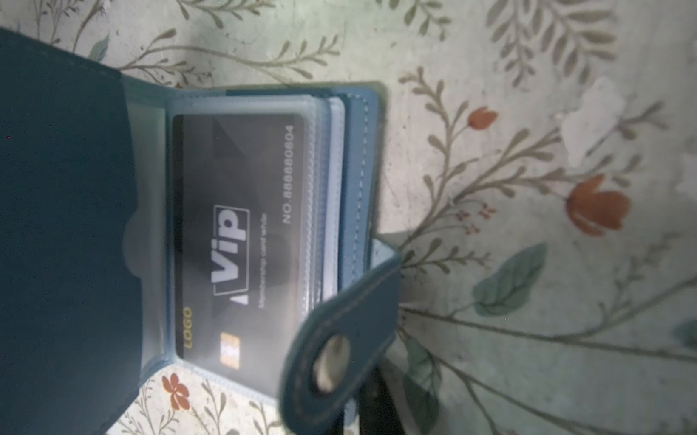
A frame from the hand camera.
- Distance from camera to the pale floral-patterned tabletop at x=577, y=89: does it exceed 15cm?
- No
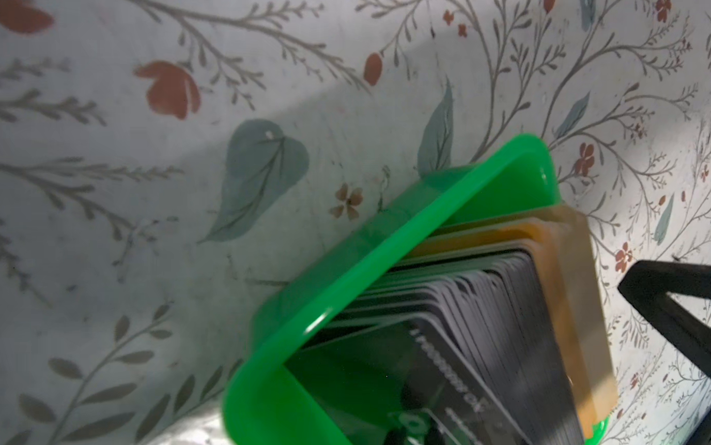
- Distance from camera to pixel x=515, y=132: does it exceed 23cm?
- No
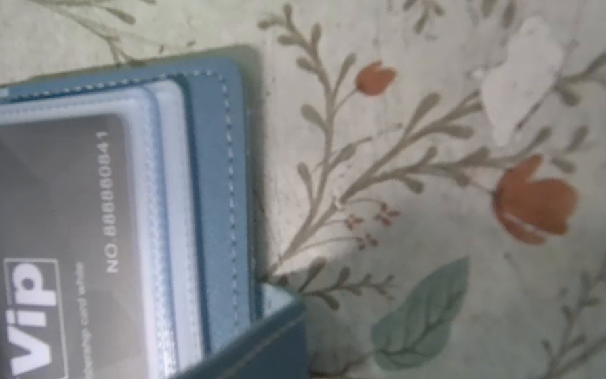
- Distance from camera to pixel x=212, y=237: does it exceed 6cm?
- Yes
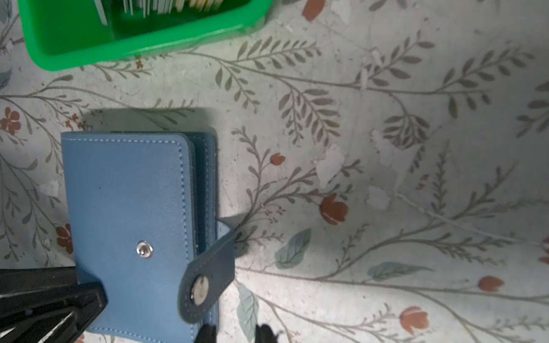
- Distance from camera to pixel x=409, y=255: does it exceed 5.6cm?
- Yes
